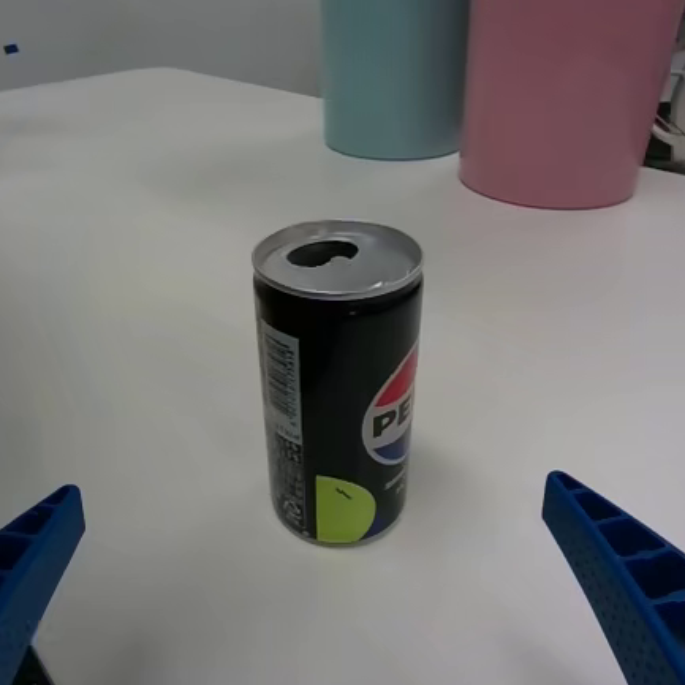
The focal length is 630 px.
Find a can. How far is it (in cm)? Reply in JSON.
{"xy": [340, 380], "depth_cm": 18.2}
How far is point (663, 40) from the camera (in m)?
0.431
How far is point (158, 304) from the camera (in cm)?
37.6
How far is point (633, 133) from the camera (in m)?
0.463
